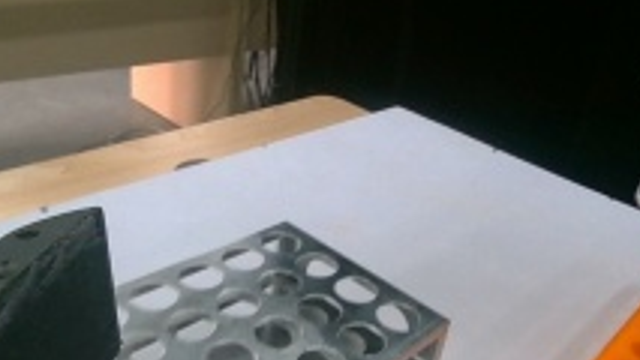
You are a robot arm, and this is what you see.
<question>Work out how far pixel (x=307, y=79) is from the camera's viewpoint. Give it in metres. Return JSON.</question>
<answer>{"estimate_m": 1.61}</answer>
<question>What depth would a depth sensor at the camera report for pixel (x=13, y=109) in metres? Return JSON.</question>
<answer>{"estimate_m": 2.25}</answer>
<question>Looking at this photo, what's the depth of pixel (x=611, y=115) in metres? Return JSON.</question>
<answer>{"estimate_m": 1.17}</answer>
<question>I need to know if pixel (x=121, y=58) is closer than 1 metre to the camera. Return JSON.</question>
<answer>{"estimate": false}</answer>
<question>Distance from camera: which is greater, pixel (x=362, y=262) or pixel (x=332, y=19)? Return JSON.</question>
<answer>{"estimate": "pixel (x=332, y=19)"}</answer>
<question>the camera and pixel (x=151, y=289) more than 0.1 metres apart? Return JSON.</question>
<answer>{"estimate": true}</answer>
